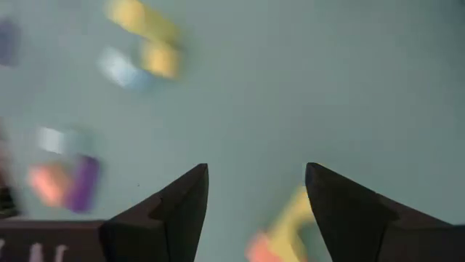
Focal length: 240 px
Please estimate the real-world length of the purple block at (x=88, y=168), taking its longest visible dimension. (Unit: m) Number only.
0.078

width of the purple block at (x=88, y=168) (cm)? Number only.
2.7

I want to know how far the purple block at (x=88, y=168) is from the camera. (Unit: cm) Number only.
30.4

